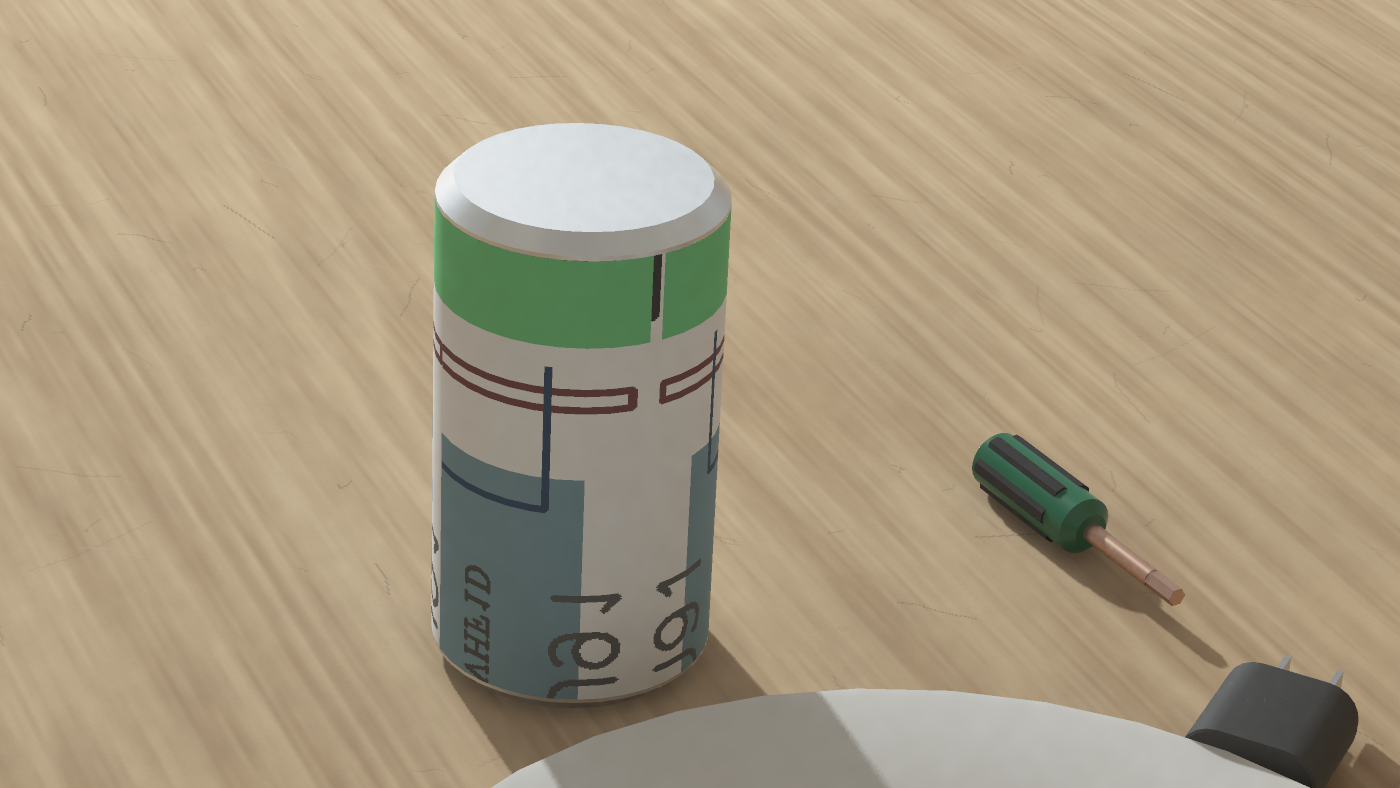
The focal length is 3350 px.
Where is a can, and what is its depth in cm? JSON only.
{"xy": [576, 410], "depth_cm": 73.3}
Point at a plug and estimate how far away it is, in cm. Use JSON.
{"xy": [1281, 721], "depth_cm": 74.8}
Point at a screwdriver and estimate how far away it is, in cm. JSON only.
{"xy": [1058, 506], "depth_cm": 84.0}
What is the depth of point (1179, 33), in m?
1.162
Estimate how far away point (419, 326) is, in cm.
94.1
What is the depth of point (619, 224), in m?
0.721
